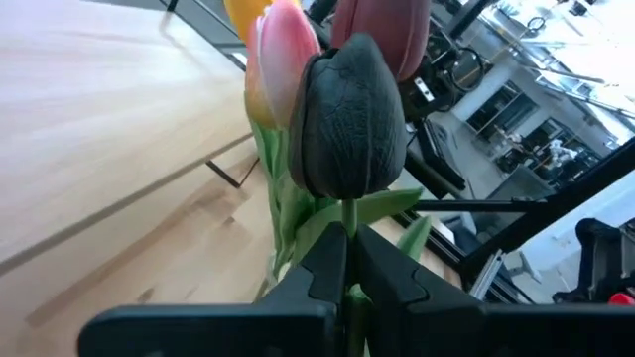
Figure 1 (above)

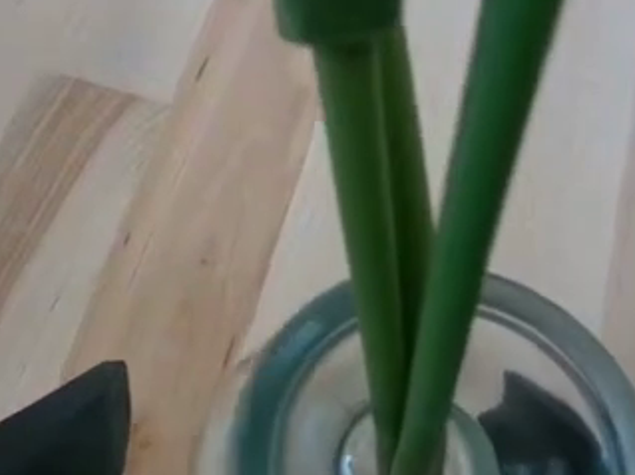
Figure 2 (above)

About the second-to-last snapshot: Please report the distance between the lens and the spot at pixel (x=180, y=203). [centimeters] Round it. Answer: 44
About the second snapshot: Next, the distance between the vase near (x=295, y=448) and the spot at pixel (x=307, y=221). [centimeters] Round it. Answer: 13
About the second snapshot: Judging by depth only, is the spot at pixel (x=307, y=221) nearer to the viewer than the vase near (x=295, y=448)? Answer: no
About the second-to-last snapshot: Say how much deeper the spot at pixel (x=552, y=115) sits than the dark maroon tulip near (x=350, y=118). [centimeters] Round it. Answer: 362
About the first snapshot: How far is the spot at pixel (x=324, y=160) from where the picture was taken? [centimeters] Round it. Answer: 9
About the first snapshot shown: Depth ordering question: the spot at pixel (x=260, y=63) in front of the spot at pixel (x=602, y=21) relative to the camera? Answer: yes
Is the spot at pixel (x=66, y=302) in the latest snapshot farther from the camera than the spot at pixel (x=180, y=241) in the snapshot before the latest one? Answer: no
